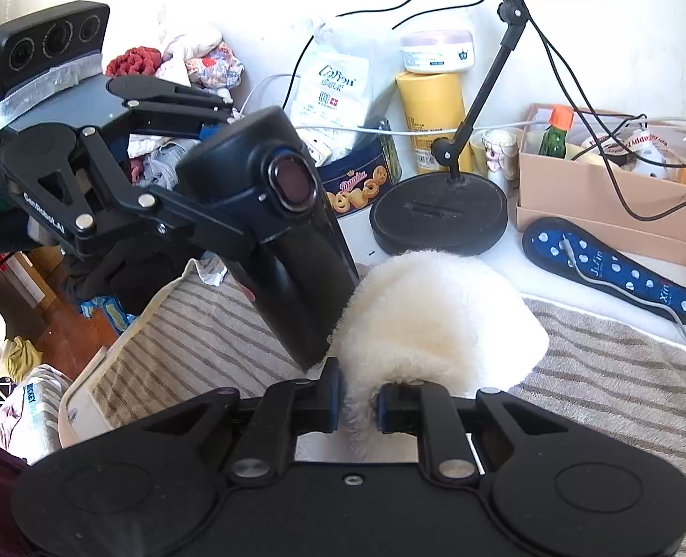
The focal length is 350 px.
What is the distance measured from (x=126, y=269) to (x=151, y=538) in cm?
48.0

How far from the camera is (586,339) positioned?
229mm

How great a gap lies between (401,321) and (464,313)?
26mm

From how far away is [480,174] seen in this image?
0.426 m

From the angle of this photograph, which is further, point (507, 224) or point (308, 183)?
point (507, 224)

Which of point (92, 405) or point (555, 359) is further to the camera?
point (92, 405)

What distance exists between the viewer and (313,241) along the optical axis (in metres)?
0.159

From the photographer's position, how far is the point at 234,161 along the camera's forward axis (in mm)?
123

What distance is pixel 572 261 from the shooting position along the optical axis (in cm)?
28.1

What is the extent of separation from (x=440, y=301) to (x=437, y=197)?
289 millimetres

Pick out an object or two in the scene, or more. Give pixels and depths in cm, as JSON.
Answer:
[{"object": "striped towel", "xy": [610, 372], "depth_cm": 20.1}, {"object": "fluffy white cloth", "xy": [427, 320], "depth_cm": 12.2}, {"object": "cookie tin", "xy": [362, 185], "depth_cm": 45.0}, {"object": "yellow tube", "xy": [434, 115], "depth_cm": 39.2}, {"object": "blue spotted insole", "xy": [610, 269], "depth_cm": 25.7}, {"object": "container", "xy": [282, 246], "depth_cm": 15.0}]

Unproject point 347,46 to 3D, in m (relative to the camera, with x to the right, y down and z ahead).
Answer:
(0.002, -0.240, 0.301)

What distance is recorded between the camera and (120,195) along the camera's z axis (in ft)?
0.366

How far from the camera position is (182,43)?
50.0 centimetres

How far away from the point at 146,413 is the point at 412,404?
0.324 metres

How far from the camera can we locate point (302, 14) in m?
0.324

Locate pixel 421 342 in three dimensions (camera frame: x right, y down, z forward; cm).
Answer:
(2.6, 2.1, 11.2)

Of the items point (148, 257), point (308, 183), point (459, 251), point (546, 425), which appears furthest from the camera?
point (148, 257)
